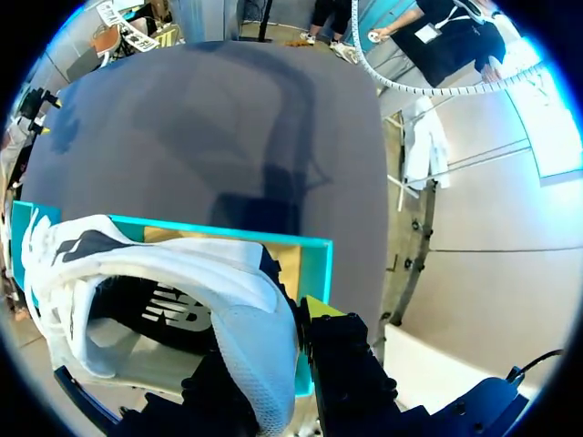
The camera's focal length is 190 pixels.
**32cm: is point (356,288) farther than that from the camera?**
yes

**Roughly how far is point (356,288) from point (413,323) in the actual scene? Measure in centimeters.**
Around 117.6cm, point to point.

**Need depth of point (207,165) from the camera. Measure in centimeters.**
Roughly 38.5cm from the viewpoint.

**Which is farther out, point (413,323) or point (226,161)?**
Point (413,323) lies farther out.

